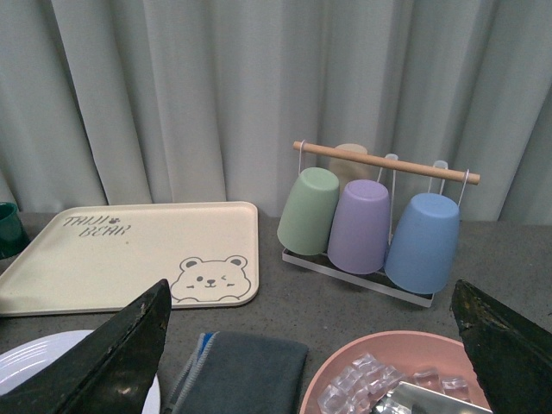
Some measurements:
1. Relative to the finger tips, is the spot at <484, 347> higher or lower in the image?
Lower.
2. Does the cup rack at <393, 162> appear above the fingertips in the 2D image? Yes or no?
Yes.
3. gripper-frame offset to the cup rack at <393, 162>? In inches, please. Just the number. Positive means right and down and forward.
[5.9, 4.1, 14.1]
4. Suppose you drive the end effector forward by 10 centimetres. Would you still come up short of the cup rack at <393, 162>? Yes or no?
Yes.
